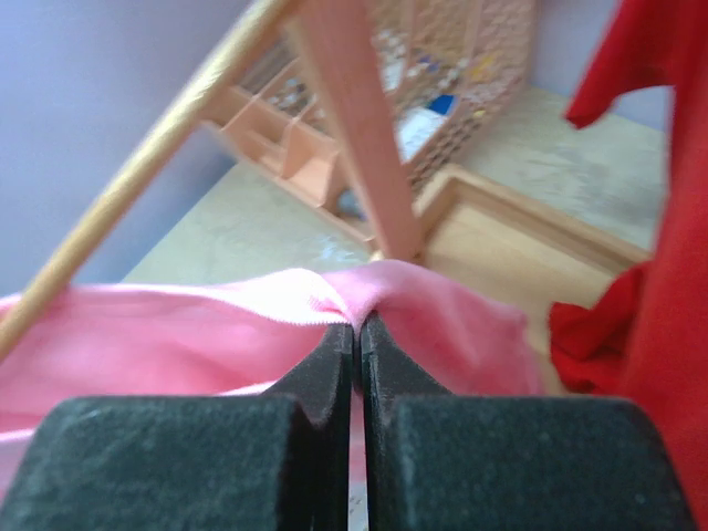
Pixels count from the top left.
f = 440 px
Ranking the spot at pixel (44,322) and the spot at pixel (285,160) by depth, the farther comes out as the spot at pixel (285,160).
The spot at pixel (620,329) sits 38 centimetres from the camera.
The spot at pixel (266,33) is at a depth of 20 centimetres.
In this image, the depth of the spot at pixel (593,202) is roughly 49 centimetres.
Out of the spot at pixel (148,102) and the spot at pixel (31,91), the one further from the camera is the spot at pixel (148,102).
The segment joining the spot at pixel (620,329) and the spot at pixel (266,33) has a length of 37 centimetres.
